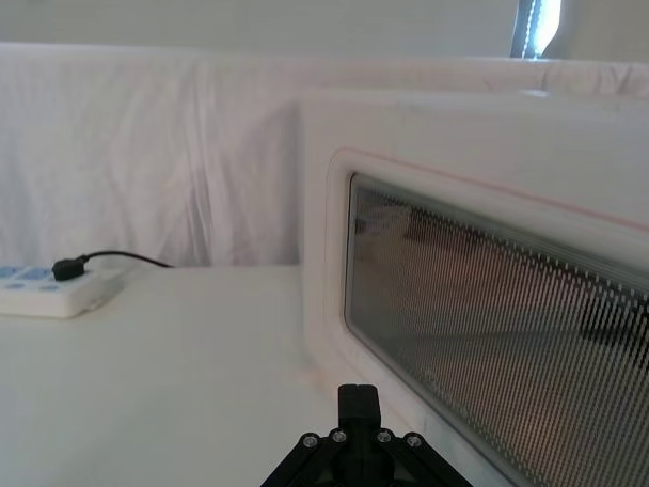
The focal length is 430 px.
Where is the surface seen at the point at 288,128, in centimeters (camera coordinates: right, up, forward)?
(-5.4, 17.5, 64.5)

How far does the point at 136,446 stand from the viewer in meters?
0.314

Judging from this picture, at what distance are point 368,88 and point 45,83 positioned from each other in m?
0.458

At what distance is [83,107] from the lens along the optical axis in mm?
607

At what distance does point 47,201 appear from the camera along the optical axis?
64.6 cm

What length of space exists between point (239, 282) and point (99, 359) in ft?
0.687

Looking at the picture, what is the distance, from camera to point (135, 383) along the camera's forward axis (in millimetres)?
382

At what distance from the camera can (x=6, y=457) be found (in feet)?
0.999

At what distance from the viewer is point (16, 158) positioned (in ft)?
2.040

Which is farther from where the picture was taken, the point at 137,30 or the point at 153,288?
the point at 137,30

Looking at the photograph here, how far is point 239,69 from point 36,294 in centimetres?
39.1

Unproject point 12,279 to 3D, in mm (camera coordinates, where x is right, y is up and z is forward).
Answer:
(-373, -43, 507)

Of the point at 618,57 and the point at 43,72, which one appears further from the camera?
the point at 618,57

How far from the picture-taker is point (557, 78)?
25.91 inches

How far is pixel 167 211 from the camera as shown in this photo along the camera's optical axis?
0.671 meters

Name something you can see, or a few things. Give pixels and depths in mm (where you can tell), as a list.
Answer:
- dark window (499,341)
- white power strip (42,292): 479 mm
